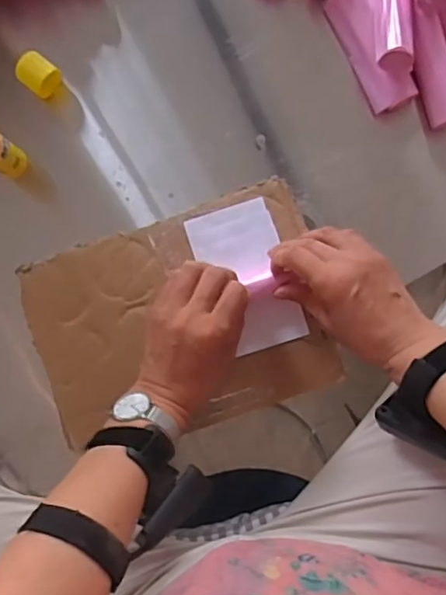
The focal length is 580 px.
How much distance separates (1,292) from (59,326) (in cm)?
7.7

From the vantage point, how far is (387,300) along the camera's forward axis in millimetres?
470

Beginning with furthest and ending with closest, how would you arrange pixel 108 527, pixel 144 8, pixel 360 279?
pixel 144 8, pixel 360 279, pixel 108 527

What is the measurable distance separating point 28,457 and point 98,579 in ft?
0.77

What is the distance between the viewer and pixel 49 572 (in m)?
0.34

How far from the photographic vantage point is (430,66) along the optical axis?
0.56 m

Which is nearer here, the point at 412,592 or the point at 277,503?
the point at 412,592

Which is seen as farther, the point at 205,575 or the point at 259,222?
the point at 259,222

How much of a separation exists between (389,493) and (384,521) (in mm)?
25

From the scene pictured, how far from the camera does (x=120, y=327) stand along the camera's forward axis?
0.56 metres

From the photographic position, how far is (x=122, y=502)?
0.41 meters

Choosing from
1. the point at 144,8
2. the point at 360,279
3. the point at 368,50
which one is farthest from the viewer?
the point at 144,8

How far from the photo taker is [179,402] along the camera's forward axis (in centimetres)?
48.0

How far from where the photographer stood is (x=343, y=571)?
1.343 feet

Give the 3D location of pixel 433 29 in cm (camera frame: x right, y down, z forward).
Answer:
(19.6, -24.8, 55.3)

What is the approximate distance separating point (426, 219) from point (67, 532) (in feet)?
1.49

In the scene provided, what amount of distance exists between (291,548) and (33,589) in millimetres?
191

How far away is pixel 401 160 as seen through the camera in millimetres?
591

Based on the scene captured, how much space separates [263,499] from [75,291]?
0.950 ft

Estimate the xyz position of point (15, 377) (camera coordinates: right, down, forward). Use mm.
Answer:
(-209, 81, 583)

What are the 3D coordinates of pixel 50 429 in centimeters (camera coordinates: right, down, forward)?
(-17.2, 13.3, 57.3)

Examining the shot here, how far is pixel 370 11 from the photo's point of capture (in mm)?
554

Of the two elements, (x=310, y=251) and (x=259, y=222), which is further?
(x=259, y=222)
